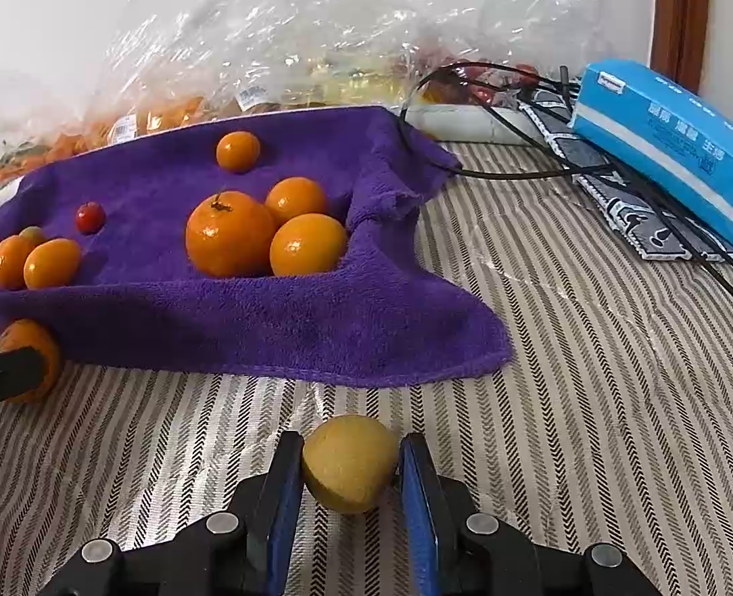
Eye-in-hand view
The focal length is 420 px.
Tell me how far into the scene the blue tissue box at 683,149 sits, measured from the camera. Use mm.

192

Tell me how far into the scene the small yellow fruit at 348,462 sits, measured from the camera. Use mm.

100

Tell me how far into the scene the towel at 237,312 sits, measured from the camera. Use mm.

144

Tell me how far into the scene point 338,470 sits, measured from the camera. Use mm.

99

Tell me how far into the scene point 147,241 sits, measured from the camera. Use mm.

235

Tell me how far into the scene point 385,243 sits, measured from the camera. Use mm.

159

For this image, determine the depth of point 106,36. Use mm.

344

